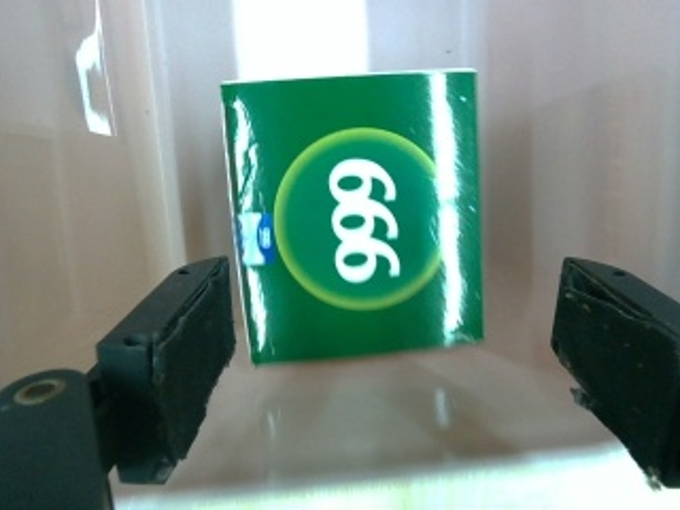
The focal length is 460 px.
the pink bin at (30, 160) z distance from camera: 20.2 cm
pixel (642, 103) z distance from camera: 21.7 cm
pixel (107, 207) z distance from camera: 20.8 cm
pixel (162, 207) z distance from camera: 21.0 cm
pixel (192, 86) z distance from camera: 20.2 cm
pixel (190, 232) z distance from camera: 21.2 cm
